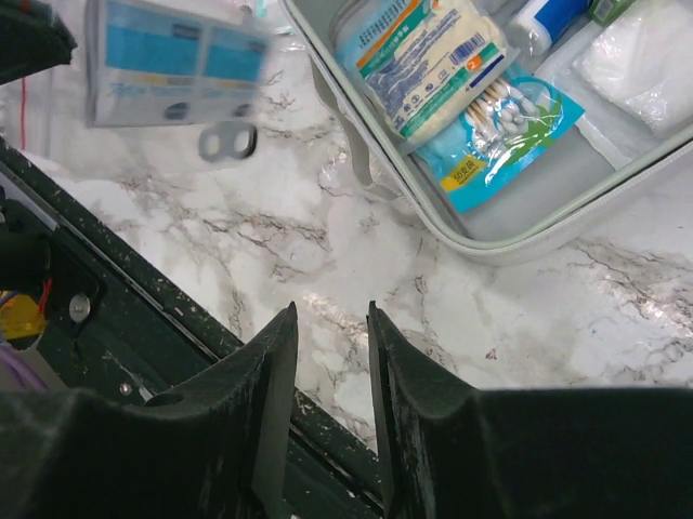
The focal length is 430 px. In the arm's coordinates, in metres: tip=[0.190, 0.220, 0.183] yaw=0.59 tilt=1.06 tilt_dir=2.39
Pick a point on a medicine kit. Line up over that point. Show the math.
Medicine kit: at (441, 91)
Spot straight below the gripper: (430, 319)
Offset right in the picture: about 0.022 m
Offset up in the picture: about 0.148 m
Picture right, in the arm's axes = (cos(yaw), sin(yaw)) = (cos(0.59), sin(0.59)) = (0.831, 0.556)
Picture up, in the arm's axes = (-sin(yaw), cos(yaw)) = (-0.556, 0.831)
Move = offset right * picture right + offset up * picture up = 0.022 * (0.831, 0.556) + 0.148 * (-0.556, 0.831) = (-0.064, 0.135) m
Target = tip + move = (0.190, 0.220) + (-0.064, 0.135) = (0.126, 0.355) m
Length of the move = sqrt((-0.064)^2 + 0.135^2) = 0.149 m
Lined up before moving (within 0.02 m)? 0.149 >= 0.02, so no
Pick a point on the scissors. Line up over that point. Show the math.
Scissors: at (220, 141)
Spot straight below the gripper: (430, 319)
Offset right in the picture: about -0.187 m
Offset up in the picture: about 0.166 m
Picture right, in the arm's axes = (cos(yaw), sin(yaw)) = (cos(0.59), sin(0.59)) = (0.831, 0.556)
Picture up, in the arm's axes = (-sin(yaw), cos(yaw)) = (-0.556, 0.831)
Move = offset right * picture right + offset up * picture up = -0.187 * (0.831, 0.556) + 0.166 * (-0.556, 0.831) = (-0.248, 0.034) m
Target = tip + move = (0.190, 0.220) + (-0.248, 0.034) = (-0.058, 0.254) m
Length of the move = sqrt((-0.248)^2 + 0.034^2) = 0.250 m
Lined up before moving (within 0.02 m)? 0.250 >= 0.02, so no
